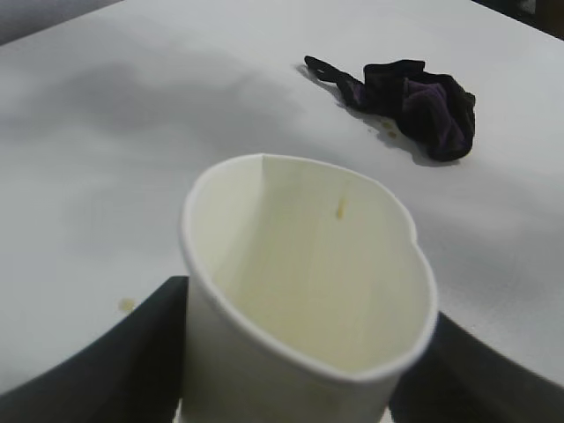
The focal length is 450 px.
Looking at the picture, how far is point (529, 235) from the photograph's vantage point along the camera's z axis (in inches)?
12.40

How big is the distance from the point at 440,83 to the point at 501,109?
126mm

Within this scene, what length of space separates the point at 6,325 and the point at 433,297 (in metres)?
0.176

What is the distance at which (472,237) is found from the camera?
29.9 centimetres

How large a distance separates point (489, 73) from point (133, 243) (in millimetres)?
408

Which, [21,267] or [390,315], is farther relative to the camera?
[21,267]

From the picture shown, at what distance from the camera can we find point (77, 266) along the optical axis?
0.215 metres

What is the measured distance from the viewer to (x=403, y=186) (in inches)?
12.48

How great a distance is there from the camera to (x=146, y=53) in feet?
1.149

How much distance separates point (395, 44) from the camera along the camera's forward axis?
471 millimetres

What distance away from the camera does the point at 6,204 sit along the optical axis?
0.228m

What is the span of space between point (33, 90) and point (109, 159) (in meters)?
0.076

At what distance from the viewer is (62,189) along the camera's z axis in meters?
0.243

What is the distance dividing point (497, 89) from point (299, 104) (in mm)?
227

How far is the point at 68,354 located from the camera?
0.613 ft

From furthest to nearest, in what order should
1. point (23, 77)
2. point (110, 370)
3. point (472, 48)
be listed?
point (472, 48)
point (23, 77)
point (110, 370)

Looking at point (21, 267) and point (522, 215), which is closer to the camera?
point (21, 267)

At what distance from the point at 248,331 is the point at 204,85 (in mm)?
294

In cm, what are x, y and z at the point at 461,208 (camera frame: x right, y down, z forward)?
(12.1, 0.7, 31.6)

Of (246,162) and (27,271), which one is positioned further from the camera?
(27,271)

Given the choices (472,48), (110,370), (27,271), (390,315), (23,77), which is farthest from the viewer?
(472,48)

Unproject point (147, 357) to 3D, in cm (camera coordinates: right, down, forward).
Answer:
(-2.6, 3.0, 8.5)

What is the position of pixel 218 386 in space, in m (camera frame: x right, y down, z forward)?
(-0.013, 0.035, 0.084)
